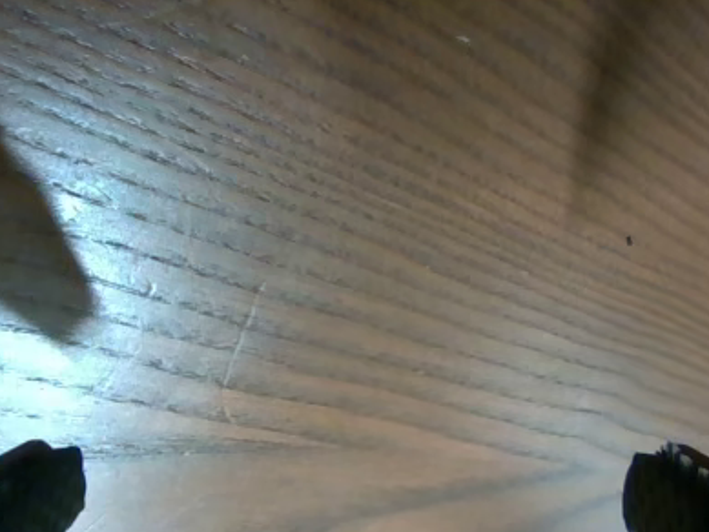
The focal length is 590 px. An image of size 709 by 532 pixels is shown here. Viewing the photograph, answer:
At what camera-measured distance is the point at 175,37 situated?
0.084m

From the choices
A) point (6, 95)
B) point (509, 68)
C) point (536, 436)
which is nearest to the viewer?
point (6, 95)

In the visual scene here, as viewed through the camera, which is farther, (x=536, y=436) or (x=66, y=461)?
(x=536, y=436)

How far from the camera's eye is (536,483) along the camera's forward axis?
0.201m

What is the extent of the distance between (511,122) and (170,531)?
12.6cm

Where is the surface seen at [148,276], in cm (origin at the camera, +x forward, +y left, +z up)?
(10.4, 3.6, -0.2)

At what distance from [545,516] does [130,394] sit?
0.167 m

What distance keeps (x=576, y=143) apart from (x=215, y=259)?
75 mm

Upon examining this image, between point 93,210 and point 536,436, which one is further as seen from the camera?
point 536,436

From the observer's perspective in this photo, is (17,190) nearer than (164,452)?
Yes

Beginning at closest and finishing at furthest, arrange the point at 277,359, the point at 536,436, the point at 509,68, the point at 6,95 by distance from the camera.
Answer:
the point at 6,95 < the point at 509,68 < the point at 277,359 < the point at 536,436

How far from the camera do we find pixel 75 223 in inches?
3.72

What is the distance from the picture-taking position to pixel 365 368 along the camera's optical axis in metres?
0.137

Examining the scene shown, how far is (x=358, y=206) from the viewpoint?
0.363ft

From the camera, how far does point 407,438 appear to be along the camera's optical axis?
0.159 meters

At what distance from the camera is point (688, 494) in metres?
0.084

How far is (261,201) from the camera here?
10.3cm

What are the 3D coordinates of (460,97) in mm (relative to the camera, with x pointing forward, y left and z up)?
(104, -19, 30)

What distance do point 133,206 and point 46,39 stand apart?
28 mm

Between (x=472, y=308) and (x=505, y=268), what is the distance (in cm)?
1.2

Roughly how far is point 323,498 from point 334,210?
0.091m

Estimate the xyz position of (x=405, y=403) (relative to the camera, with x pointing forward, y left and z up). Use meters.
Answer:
(0.150, -0.013, -0.035)

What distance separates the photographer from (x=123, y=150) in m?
0.090
